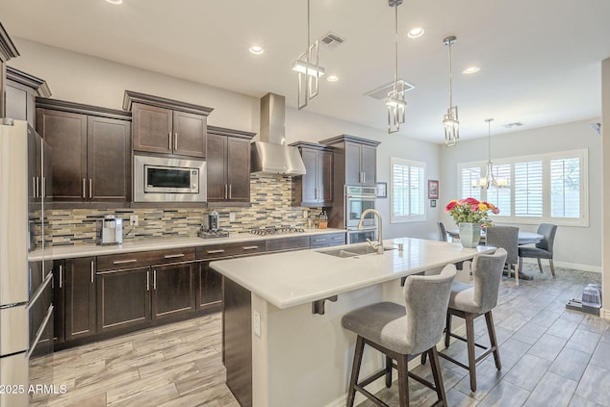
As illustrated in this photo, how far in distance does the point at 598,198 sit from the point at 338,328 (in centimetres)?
640

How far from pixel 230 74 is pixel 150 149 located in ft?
4.53

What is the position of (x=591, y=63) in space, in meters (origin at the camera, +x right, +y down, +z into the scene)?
(3.39, -1.65, 3.35)

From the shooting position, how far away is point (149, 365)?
2.42 m

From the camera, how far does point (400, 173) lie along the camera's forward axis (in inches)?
265

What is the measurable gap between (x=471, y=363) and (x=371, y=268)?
3.47 ft

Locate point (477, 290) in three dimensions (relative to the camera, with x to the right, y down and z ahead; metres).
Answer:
(1.25, 0.62, 2.05)

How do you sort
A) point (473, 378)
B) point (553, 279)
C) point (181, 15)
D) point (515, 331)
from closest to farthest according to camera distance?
point (473, 378)
point (181, 15)
point (515, 331)
point (553, 279)

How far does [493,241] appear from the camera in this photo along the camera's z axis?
15.3ft

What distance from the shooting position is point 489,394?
2.01 meters

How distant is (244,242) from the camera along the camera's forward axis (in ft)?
11.9

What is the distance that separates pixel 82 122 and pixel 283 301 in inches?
117

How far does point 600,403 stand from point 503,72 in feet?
11.4

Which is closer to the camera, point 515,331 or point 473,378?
point 473,378

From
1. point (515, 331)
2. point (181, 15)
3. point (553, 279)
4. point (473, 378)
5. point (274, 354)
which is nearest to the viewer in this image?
point (274, 354)

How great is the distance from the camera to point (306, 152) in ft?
15.3

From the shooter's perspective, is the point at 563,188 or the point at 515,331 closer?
the point at 515,331

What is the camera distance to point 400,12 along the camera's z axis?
2451 mm

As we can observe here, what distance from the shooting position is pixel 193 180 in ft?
11.3

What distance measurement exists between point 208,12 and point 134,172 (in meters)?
1.78

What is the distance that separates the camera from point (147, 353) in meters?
2.60

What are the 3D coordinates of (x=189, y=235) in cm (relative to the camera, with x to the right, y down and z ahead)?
(-156, 43, 381)

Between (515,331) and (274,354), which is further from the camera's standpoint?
(515,331)
